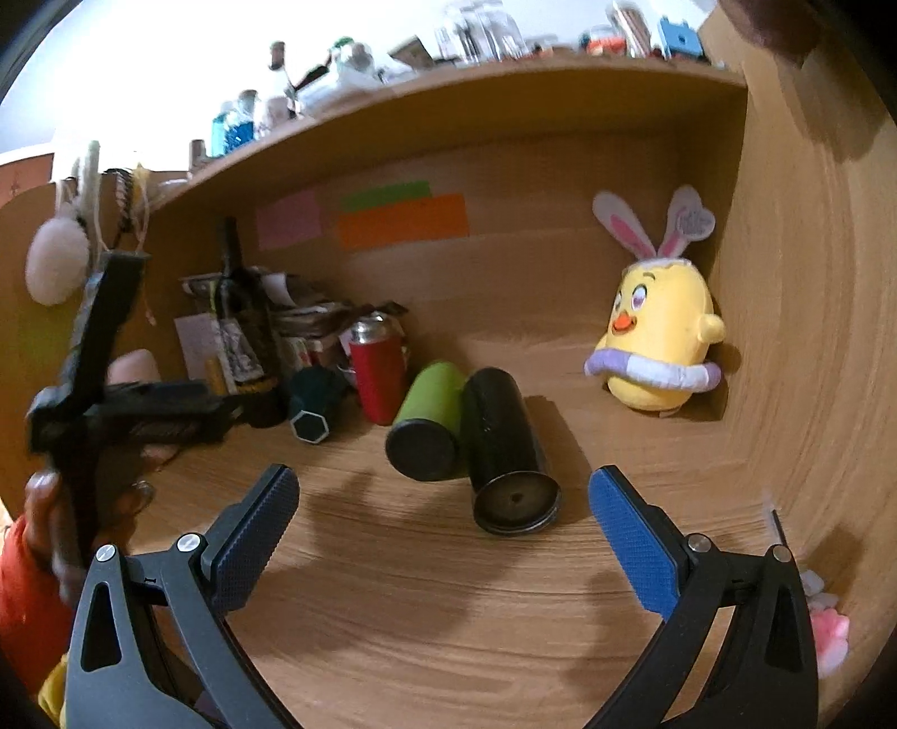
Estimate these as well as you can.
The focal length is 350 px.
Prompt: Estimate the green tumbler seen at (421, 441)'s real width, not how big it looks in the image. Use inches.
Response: It's about 2.3 in across.

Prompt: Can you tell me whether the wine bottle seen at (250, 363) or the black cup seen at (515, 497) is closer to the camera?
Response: The black cup, I think.

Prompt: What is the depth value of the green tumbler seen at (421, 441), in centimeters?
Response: Looks like 29.6 cm.

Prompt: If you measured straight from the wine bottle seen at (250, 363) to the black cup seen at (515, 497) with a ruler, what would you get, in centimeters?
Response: Estimated: 36.9 cm.

